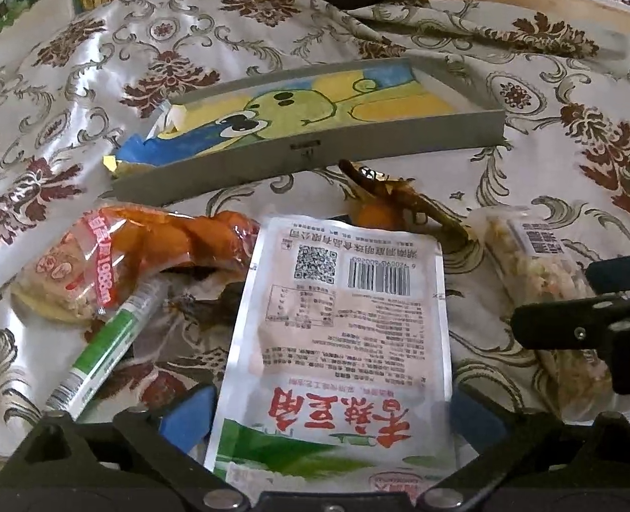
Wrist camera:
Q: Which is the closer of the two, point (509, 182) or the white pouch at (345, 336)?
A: the white pouch at (345, 336)
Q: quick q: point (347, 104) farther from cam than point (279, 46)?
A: nope
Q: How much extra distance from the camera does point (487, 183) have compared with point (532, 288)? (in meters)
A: 0.113 m
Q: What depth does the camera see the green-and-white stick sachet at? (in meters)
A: 0.158 m
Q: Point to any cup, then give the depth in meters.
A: cup not visible
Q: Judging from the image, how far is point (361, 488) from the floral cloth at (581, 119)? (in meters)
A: 0.388 m
